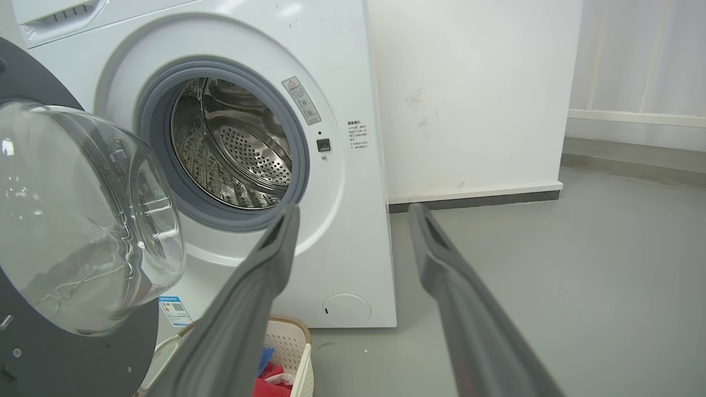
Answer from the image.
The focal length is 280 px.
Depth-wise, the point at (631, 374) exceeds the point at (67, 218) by 9.3 inches.
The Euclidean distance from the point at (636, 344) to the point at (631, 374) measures 3.2 inches.
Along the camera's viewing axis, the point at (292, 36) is 15.8 inches out.
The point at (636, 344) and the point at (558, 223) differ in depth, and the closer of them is the point at (636, 344).
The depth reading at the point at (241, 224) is 22.9 inches.
